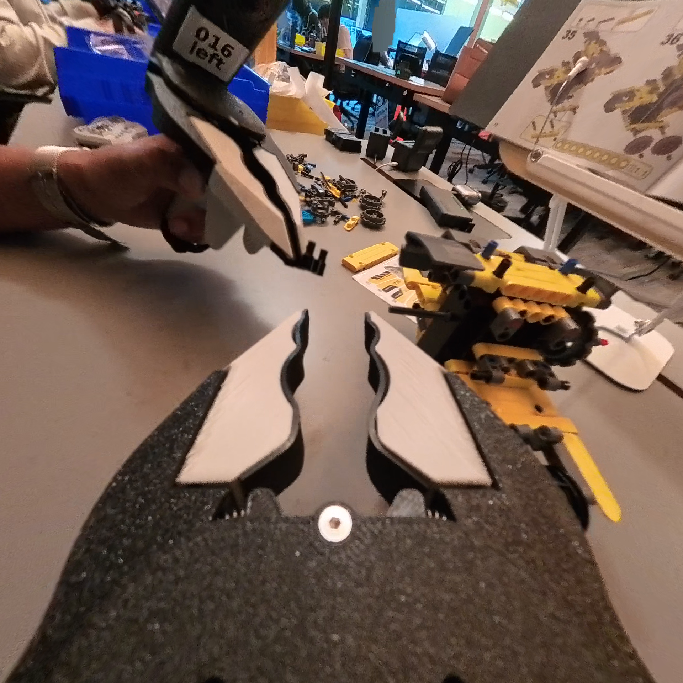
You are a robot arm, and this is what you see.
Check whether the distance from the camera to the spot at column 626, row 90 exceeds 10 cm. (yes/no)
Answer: yes
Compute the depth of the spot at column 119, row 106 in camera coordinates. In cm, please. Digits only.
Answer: 42.2
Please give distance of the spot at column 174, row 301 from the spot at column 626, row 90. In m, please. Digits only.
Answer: 0.435
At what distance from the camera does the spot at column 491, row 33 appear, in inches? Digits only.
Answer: 195.3
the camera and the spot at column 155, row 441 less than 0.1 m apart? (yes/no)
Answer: yes
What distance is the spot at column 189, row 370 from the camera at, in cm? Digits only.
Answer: 20.6
